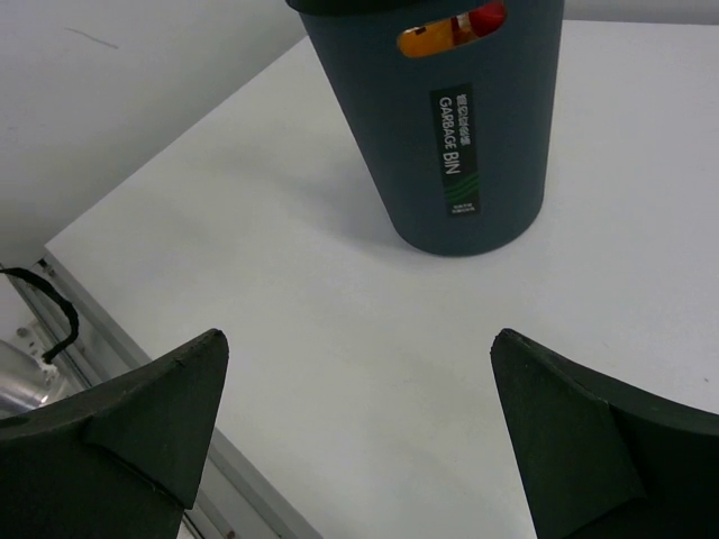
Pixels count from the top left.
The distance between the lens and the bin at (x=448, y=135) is thirty centimetres.
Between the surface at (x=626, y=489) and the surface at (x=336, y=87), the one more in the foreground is the surface at (x=626, y=489).
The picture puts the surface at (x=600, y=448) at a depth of eight centimetres.
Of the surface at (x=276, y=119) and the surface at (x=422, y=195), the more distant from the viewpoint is the surface at (x=276, y=119).
